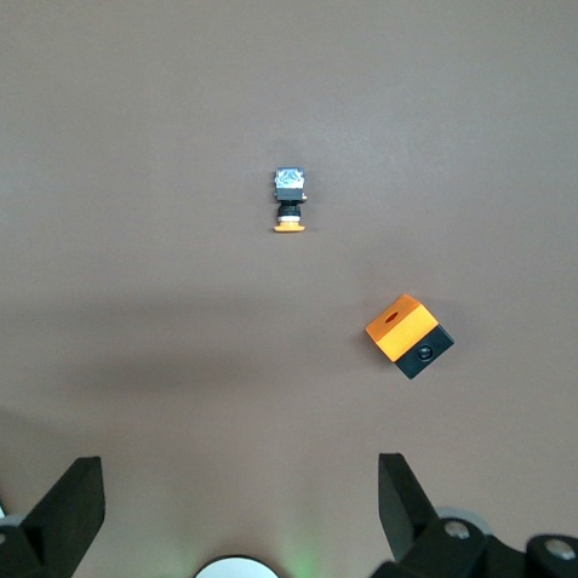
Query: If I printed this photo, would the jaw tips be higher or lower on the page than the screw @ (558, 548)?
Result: higher
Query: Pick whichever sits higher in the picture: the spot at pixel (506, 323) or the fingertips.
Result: the spot at pixel (506, 323)
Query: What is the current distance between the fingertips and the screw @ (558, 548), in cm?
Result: roughly 9.8 cm
